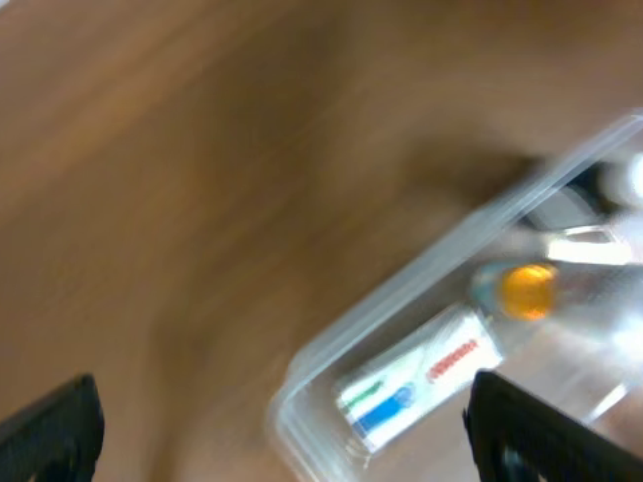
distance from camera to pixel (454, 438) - 0.37 metres
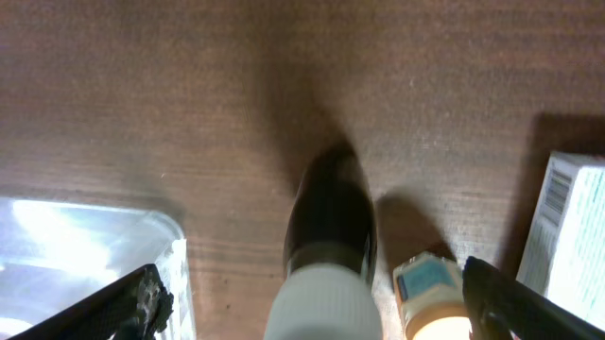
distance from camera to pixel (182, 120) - 0.18 metres
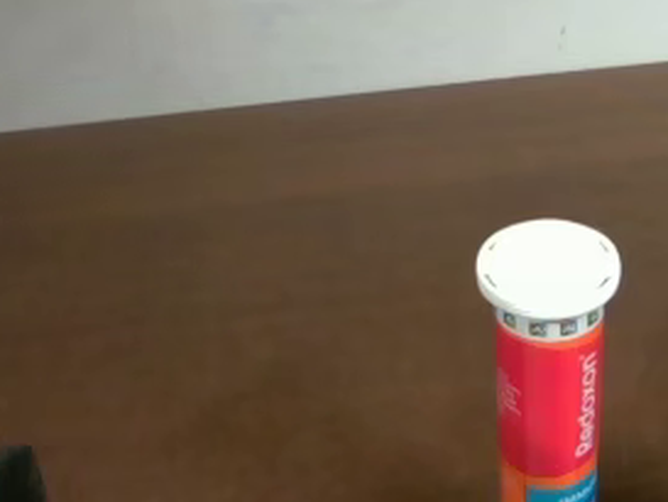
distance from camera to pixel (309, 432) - 0.34 metres
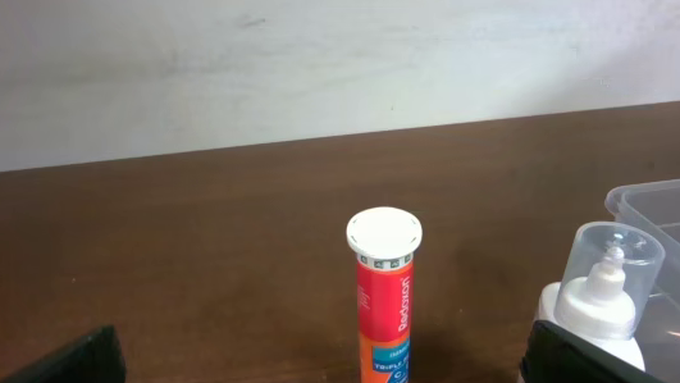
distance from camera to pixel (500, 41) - 0.59 metres
